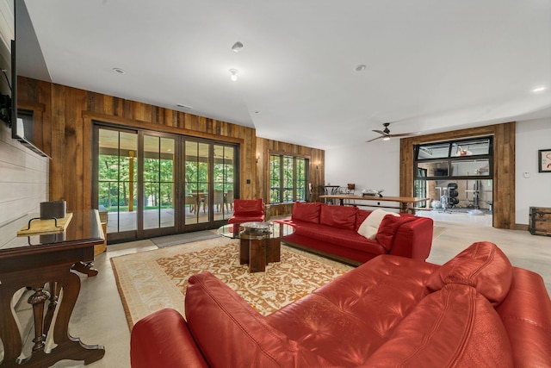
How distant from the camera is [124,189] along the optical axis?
411 centimetres

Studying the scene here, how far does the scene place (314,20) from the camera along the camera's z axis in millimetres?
2061

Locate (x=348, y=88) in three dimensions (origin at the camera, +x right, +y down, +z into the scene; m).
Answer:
(1.20, -1.58, 3.54)

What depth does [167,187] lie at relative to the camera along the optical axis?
457 cm

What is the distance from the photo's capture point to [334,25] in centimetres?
213

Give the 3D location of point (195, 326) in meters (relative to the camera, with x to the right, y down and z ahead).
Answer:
(-0.25, 0.44, 0.67)

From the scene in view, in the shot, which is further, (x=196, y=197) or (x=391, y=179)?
(x=391, y=179)

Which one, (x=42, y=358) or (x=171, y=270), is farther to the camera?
(x=171, y=270)

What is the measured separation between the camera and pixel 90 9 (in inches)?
77.8

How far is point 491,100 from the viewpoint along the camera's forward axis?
154 inches

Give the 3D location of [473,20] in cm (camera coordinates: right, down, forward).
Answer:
(189, -157, 205)

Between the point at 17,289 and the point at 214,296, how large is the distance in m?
1.36

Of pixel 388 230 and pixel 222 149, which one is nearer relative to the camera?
pixel 388 230

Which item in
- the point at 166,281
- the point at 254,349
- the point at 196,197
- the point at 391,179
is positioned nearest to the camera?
the point at 254,349

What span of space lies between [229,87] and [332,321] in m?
3.44

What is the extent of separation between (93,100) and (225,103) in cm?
223

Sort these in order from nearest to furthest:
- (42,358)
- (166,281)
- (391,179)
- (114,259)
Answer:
(42,358) < (166,281) < (114,259) < (391,179)

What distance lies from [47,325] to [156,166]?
10.9 feet

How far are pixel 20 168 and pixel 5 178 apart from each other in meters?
0.49

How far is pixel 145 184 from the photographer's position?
14.1 feet

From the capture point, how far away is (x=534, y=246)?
3.85 metres

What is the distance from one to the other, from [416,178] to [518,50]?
507 centimetres

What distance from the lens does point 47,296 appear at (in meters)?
1.31
